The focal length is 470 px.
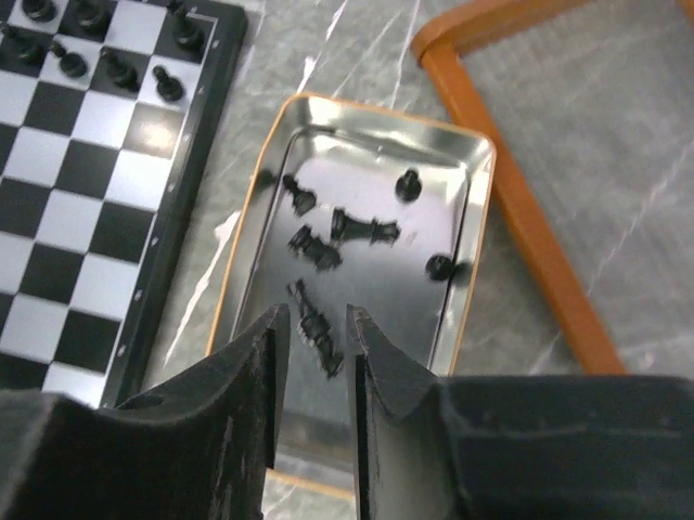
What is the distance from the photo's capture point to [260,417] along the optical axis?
0.099 meters

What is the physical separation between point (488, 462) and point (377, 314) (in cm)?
24.8

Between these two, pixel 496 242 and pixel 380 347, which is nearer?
pixel 380 347

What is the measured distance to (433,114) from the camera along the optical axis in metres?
0.303

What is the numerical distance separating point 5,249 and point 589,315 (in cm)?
33.2

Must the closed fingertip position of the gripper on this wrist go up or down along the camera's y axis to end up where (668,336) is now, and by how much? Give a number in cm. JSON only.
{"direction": "down", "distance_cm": 2.8}

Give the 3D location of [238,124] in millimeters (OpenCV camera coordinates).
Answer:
(-70, -87, 298)

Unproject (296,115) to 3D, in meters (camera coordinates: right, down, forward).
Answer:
(-0.029, -0.082, 0.265)

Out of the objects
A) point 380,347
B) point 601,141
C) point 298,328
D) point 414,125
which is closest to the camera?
point 380,347

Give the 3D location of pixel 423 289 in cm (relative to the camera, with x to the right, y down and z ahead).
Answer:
(4.5, 1.8, 28.1)

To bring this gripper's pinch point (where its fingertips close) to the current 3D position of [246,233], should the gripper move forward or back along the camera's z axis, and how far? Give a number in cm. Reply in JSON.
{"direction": "forward", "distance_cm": 10.9}

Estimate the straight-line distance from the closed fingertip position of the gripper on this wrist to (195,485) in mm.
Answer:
92

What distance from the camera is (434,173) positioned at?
0.955 feet

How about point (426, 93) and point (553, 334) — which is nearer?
point (553, 334)

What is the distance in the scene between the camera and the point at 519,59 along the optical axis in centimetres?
31.0

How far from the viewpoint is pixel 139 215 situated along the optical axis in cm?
27.0

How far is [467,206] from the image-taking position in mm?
287

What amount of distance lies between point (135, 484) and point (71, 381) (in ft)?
0.816

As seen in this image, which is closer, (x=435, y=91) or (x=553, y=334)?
(x=553, y=334)

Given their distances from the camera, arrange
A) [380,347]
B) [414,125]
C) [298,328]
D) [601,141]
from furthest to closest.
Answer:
[601,141] → [298,328] → [414,125] → [380,347]

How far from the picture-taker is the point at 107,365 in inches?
10.07

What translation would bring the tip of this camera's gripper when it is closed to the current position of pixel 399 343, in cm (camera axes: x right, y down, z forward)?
(4.0, 3.1, 12.7)

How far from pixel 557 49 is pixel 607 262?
14.4cm

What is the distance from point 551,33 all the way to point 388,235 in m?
0.179

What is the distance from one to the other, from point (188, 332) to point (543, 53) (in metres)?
0.288

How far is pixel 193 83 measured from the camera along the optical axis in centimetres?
28.4

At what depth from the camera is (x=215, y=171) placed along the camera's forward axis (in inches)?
11.50
